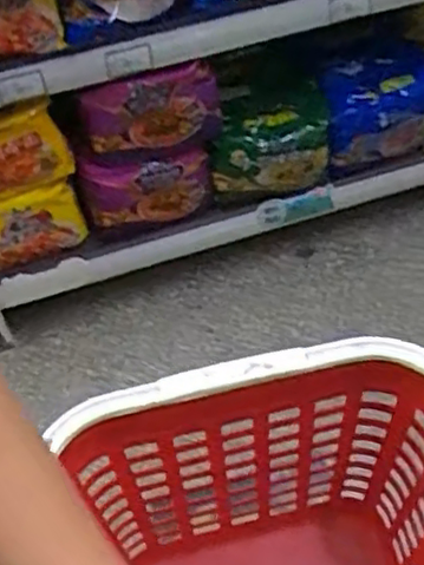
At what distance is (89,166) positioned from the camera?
1.187 m

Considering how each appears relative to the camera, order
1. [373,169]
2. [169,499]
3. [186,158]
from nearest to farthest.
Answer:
1. [169,499]
2. [186,158]
3. [373,169]

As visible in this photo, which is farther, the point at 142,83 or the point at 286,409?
the point at 142,83

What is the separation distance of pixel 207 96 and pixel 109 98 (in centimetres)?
15.2

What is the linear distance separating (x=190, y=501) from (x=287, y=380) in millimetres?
164

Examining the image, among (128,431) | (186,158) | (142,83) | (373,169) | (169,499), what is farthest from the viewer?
(373,169)

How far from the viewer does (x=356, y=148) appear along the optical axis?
1311 millimetres

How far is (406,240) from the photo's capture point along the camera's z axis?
56.34 inches

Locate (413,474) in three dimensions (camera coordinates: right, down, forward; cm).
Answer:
(15.4, 14.6, 57.5)

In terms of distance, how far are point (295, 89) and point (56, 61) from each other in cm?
41.5

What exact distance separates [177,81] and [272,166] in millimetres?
226

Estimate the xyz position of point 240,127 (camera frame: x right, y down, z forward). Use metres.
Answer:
(0.044, -0.238, 1.216)

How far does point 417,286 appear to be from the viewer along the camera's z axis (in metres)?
1.411

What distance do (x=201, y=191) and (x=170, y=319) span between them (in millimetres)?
276

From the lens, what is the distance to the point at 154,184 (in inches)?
48.29

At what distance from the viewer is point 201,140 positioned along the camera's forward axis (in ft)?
3.952

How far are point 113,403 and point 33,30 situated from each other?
2.223ft

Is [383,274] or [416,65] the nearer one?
[416,65]

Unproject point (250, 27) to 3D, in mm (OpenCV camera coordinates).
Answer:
(55, -356, 1115)

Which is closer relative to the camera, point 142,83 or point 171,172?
point 142,83

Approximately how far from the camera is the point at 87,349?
1.428m

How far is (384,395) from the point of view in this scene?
541 millimetres

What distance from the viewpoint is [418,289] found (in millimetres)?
1409
